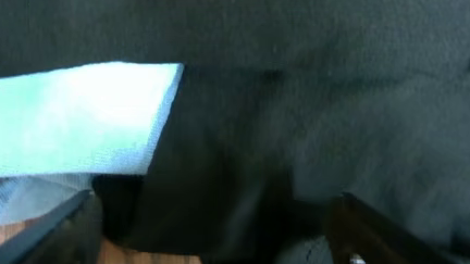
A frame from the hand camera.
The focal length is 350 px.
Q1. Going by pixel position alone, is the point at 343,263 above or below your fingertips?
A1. Below.

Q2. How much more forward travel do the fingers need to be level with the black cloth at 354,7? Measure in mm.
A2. 31 millimetres.

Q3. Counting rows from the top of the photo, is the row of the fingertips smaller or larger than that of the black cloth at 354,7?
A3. Larger.

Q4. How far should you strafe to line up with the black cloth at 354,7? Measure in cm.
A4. Right 4.1 centimetres.

